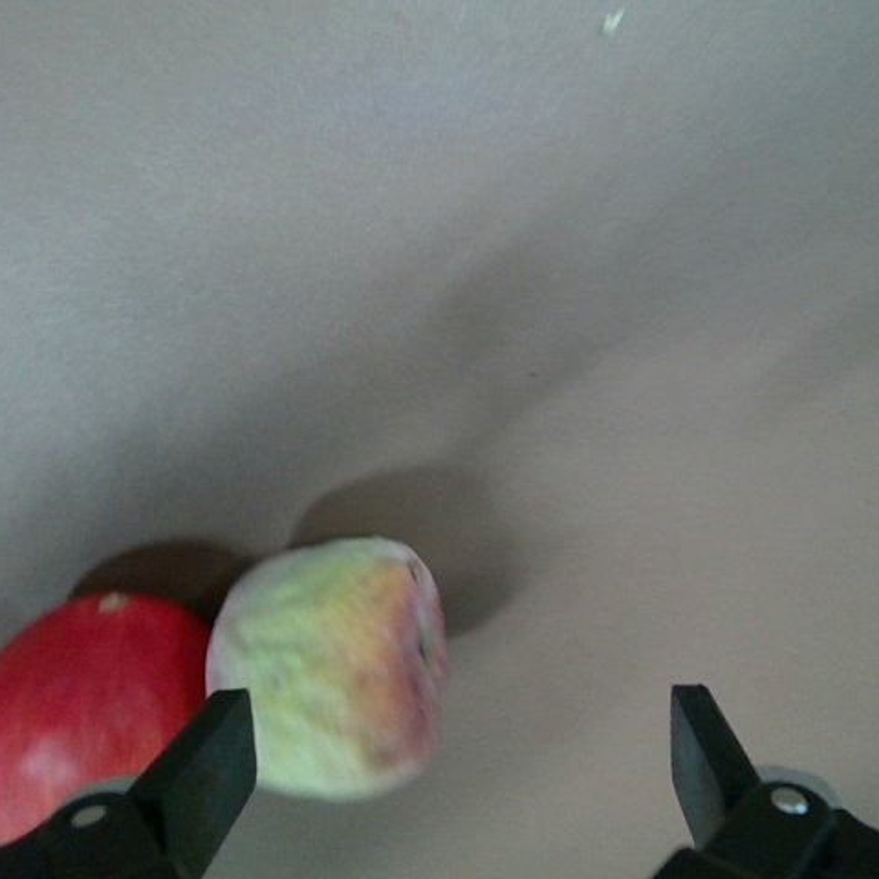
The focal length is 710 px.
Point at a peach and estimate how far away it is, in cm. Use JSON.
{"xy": [330, 669], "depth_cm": 19.6}
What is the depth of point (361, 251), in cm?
20.7
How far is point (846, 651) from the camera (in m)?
0.297
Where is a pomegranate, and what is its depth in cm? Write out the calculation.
Position in the image: (68, 704)
Opposite edges: (36, 622), (119, 776)
Size in the image = sqrt((119 - 36)^2 + (776 - 622)^2) = 175 px
True size ≈ 5.1 cm
Depth = focal length * true size / size in the image = 710 * 5.1 / 175 = 20.7 cm
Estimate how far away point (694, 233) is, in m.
0.216
